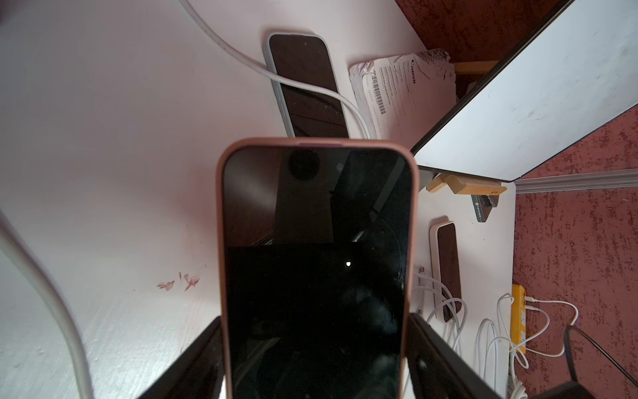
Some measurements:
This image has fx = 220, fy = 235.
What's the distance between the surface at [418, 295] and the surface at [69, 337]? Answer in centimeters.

37.1 cm

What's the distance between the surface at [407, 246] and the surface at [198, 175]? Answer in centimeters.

15.4 cm

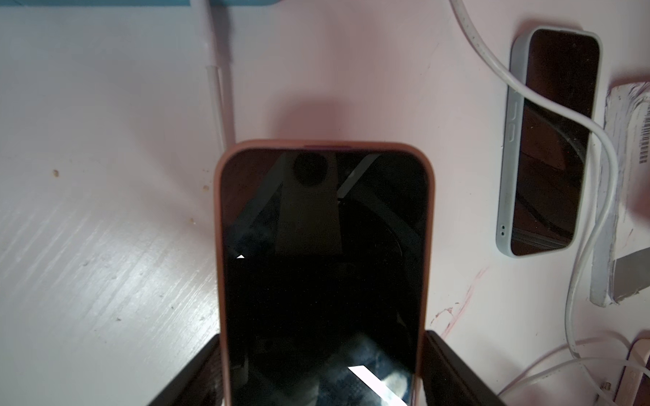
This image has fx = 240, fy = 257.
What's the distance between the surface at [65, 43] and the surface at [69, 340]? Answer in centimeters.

12.5 cm

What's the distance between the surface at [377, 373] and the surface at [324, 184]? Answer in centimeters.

6.5 cm

